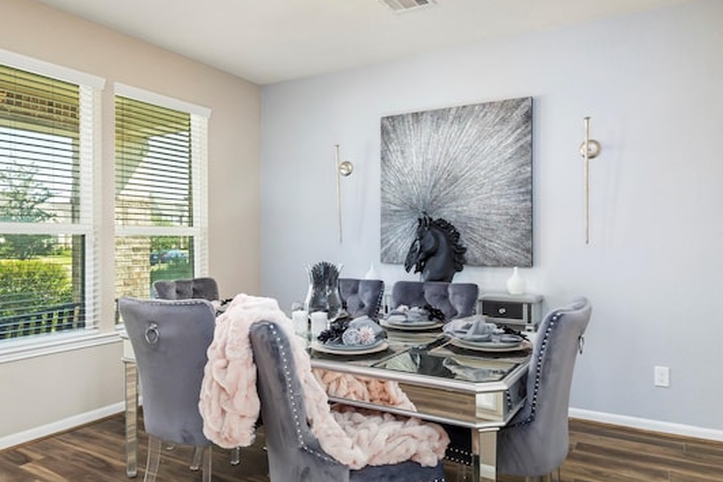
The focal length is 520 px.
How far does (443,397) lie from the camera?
171cm

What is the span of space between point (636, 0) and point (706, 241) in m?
1.55

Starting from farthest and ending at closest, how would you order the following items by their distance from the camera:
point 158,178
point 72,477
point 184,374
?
point 158,178 > point 72,477 > point 184,374

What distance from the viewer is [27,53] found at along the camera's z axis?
125 inches

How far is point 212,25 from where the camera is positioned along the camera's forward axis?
3570 millimetres

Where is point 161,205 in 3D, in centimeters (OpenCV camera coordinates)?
(-162, -29, 414)

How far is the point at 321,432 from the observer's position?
5.32ft

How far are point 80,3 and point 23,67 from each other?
0.54 meters

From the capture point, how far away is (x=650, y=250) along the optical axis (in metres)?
3.41

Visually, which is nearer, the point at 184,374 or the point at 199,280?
the point at 184,374

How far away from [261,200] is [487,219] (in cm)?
226

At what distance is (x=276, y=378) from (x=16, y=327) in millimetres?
2496

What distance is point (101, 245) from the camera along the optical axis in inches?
142

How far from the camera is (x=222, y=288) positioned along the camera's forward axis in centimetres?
462

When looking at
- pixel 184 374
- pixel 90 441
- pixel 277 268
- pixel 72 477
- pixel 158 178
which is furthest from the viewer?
pixel 277 268

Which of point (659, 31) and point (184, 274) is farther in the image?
point (184, 274)

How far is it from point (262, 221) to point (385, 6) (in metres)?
2.47

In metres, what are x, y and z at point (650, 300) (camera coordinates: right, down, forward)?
(1.86, 0.38, 3.41)

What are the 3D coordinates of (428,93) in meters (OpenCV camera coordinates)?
(0.53, -1.19, 4.16)

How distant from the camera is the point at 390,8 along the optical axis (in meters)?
3.33

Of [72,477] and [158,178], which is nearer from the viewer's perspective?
[72,477]

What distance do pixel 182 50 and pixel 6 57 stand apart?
1.33 m

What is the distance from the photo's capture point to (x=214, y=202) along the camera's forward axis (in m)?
4.56
